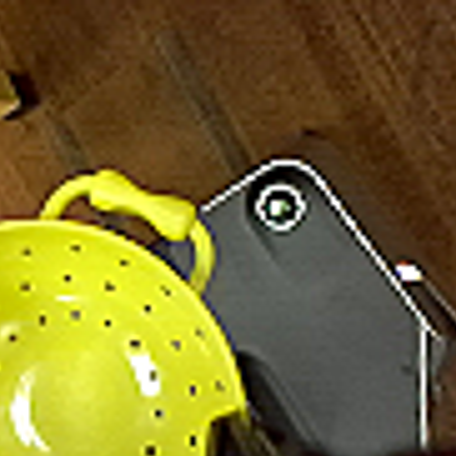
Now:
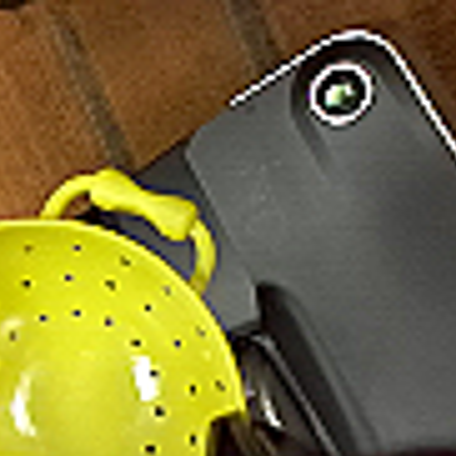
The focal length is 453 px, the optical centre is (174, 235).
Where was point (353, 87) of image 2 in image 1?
[288, 204]
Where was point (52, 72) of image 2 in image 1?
[55, 167]
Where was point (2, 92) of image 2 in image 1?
[11, 185]
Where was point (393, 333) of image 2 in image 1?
[341, 388]
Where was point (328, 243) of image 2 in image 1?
[284, 319]
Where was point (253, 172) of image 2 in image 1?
[222, 265]
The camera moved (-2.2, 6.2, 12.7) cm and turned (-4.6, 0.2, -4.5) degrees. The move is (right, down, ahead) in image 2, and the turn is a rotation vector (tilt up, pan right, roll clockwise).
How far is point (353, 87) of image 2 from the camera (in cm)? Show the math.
In image 1: (288, 204)
Lens distortion: small
Corrected for the turn = (288, 204) rotated by (4.6, -0.2, 4.5) degrees = (291, 176)
Disparity in y = 176 - 87 = 89 px
Pixels from centre = 176 - 235 = -59 px
Depth = (focal length * move down - pixels from centre * move ahead) / disparity = (453 * 6.2 - (-59) * 12.7) / 89 = (2808.6 - (-749.3)) / 89 = 3557.9 / 89 = 40.0 cm
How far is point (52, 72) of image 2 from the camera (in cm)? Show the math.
In image 1: (55, 167)
Lens distortion: small
Corrected for the turn = (55, 167) rotated by (4.6, -0.2, 4.5) degrees = (59, 120)
Disparity in y = 120 - 72 = 48 px
Pixels from centre = 120 - 235 = -115 px
Depth = (focal length * move down - pixels from centre * move ahead) / disparity = (453 * 6.2 - (-115) * 12.7) / 48 = (2808.6 - (-1460.5)) / 48 = 4269.1 / 48 = 88.9 cm
